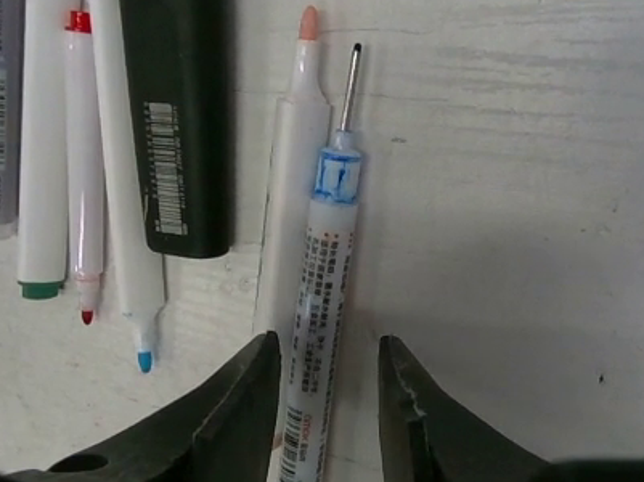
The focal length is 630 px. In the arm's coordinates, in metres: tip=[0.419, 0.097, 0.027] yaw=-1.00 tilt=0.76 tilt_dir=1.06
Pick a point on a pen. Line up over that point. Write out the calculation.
Pen: at (309, 375)
Going straight down, the gripper lands at: (332, 347)
Offset right in the picture ≈ -0.005 m
Offset up in the picture ≈ -0.008 m
Picture right, in the arm's axes = (cos(yaw), sin(yaw)) = (cos(-1.00), sin(-1.00)) = (0.540, -0.841)
Picture up, in the arm's axes = (-sin(yaw), cos(yaw)) = (0.841, 0.540)
Move = offset right × picture right + offset up × picture up = -0.005 × (0.540, -0.841) + (-0.008) × (0.841, 0.540) = (-0.009, 0.000) m
New position = tip + move = (0.419, 0.097) + (-0.009, 0.000) = (0.410, 0.097) m
Length of the move = √((-0.009)² + 0.000²) = 0.009 m
Lined up to begin with (within 0.02 m)? 0.009 < 0.02, so yes
